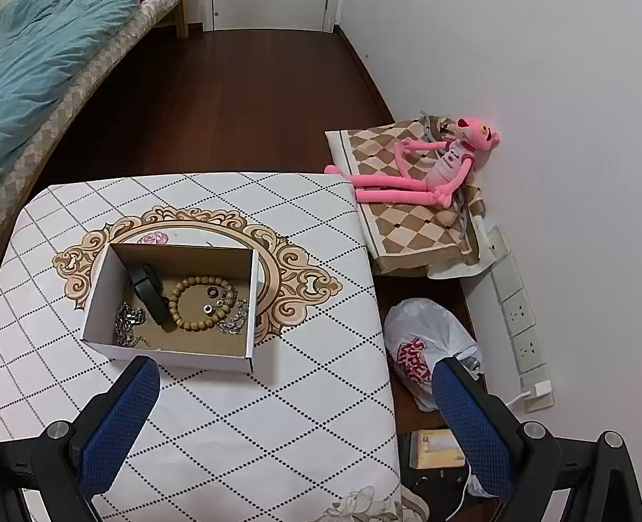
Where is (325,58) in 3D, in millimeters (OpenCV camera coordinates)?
(52, -1238, 1741)

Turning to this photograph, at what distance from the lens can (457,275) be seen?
769 mm

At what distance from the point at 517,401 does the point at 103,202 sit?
0.92 meters

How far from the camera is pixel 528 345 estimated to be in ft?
1.98

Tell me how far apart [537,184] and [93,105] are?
1.86m

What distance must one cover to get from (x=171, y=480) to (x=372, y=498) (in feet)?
0.71

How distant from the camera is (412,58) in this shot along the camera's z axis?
105.1 cm

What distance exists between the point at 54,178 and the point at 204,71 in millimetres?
978

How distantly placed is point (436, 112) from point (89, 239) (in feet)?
3.35

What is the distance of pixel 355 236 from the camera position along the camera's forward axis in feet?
1.52

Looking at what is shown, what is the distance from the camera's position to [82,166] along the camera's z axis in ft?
3.36

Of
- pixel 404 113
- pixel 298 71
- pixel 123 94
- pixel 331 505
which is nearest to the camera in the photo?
pixel 331 505

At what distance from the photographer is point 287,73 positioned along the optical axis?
1563mm

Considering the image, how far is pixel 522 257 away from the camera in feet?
2.09

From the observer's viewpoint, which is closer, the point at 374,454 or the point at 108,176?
the point at 374,454

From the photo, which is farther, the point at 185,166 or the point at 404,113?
the point at 404,113

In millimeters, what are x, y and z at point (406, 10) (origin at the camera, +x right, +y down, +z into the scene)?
(368, -998, 1006)

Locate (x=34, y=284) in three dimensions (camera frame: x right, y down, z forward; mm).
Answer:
(-409, 33, 338)

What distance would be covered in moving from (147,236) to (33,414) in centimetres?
29.6

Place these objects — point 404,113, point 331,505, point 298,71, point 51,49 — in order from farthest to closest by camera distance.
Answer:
point 298,71 → point 404,113 → point 51,49 → point 331,505

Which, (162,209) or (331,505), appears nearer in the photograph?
(331,505)

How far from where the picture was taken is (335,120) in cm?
137.2

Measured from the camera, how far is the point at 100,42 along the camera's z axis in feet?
2.23
